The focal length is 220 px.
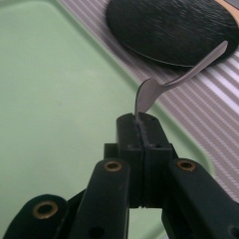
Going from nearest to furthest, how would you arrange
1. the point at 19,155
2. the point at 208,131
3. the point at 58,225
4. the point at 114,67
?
1. the point at 58,225
2. the point at 19,155
3. the point at 208,131
4. the point at 114,67

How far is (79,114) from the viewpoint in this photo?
239mm

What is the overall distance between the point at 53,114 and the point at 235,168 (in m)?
0.203

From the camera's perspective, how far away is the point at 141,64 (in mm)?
297

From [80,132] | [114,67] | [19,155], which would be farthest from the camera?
[114,67]

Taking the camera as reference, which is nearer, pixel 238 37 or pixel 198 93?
pixel 198 93

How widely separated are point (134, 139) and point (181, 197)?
0.109ft

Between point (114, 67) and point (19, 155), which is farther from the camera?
point (114, 67)

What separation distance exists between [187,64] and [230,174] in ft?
0.467

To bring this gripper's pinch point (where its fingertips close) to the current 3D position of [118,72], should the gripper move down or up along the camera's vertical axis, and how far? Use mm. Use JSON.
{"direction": "up", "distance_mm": 67}

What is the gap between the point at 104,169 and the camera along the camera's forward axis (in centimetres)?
7.3

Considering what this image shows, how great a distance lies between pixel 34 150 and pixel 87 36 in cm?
17.9

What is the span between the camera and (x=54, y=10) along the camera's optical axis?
336mm

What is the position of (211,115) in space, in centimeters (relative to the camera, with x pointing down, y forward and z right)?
(-0.4, 26.2, 11.1)

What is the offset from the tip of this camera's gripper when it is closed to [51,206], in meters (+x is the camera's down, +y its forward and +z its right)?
(0.018, -0.053, -0.026)

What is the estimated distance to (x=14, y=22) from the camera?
31.1 centimetres

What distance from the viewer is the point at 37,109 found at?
0.238 metres

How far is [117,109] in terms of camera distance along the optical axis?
0.249 meters

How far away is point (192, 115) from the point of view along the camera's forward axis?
25.9cm

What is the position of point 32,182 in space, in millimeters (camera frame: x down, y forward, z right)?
(58, 195, -79)

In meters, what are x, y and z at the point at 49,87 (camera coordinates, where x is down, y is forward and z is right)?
(-0.038, 0.256, -0.083)

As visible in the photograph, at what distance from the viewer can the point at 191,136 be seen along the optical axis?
242 mm

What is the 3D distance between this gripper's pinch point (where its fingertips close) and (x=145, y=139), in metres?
0.022

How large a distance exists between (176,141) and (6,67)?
0.730ft

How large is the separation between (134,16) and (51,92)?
0.605 ft

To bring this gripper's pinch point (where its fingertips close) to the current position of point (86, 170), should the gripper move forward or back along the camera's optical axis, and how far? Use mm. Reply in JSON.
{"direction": "forward", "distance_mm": 94}

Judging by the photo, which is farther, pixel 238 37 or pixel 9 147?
pixel 238 37
